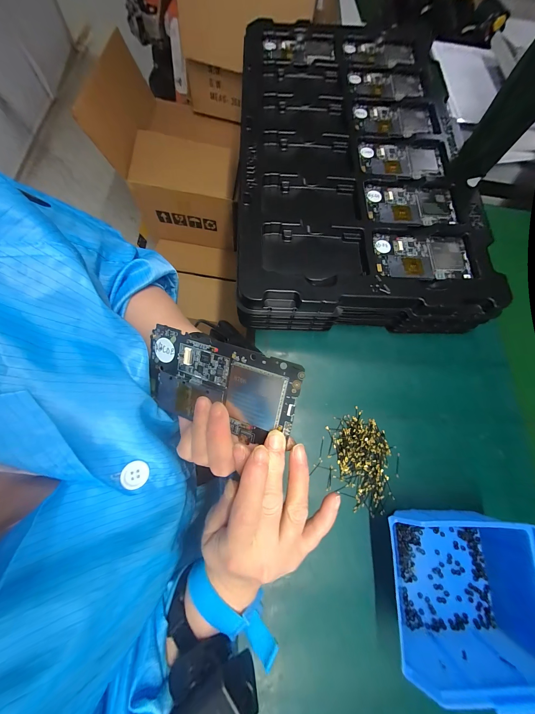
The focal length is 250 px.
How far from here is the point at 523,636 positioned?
0.236 meters

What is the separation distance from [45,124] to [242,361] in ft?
6.156

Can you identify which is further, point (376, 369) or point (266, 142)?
point (266, 142)

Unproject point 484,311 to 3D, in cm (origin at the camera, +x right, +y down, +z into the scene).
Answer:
(27.1, -5.7, 30.5)

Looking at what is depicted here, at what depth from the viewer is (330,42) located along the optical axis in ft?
1.419

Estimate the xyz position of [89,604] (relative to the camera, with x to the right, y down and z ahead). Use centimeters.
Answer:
(-10.3, 14.4, 14.3)

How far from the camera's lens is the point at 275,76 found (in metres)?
0.411

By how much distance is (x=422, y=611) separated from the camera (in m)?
0.255

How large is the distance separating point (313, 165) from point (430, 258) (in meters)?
0.236

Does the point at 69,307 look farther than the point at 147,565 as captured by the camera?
No

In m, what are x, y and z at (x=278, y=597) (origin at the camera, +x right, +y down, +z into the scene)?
(0.012, 0.248, 0.253)

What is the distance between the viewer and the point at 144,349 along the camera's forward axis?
19.3cm

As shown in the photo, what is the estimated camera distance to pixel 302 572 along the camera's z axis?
0.863 feet

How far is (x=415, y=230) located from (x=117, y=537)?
45.4 cm

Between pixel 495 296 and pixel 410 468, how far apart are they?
0.764ft

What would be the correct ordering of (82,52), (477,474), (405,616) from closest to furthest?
(405,616), (477,474), (82,52)

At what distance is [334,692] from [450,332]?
1.417 feet

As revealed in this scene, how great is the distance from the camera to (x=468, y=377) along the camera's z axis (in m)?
0.334

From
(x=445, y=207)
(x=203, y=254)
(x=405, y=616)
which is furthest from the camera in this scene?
(x=203, y=254)

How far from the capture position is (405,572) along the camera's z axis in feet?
0.869

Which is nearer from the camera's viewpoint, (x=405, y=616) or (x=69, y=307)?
(x=69, y=307)

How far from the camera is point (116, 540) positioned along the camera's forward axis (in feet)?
0.562

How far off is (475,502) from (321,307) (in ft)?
0.974
